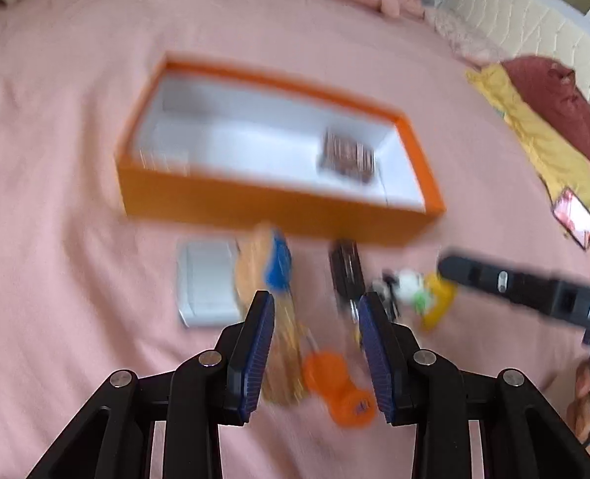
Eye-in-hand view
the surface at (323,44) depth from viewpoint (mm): 461
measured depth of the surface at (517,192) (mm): 421
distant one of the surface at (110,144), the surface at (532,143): surface at (532,143)
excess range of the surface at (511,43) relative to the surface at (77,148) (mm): 652
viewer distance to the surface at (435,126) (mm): 424
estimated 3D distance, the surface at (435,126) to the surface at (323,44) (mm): 247
